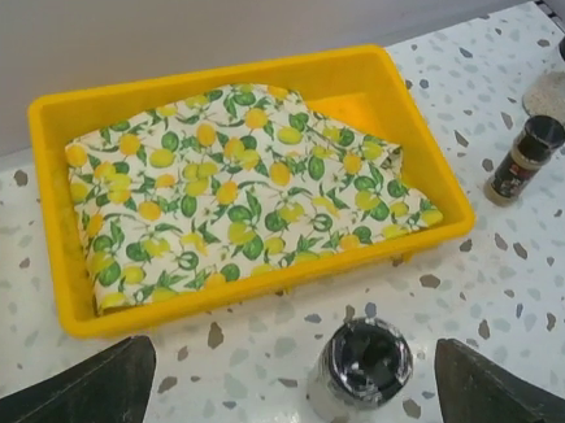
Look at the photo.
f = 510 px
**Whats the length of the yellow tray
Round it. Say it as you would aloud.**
Thirty-seven centimetres

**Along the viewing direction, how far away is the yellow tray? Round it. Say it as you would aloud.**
Fifty-nine centimetres

